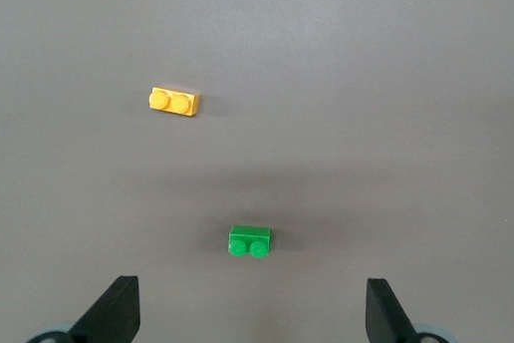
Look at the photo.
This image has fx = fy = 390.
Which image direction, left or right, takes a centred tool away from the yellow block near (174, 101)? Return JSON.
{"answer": "right"}
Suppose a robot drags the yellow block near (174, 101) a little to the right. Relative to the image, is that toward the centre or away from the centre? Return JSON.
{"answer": "toward the centre"}
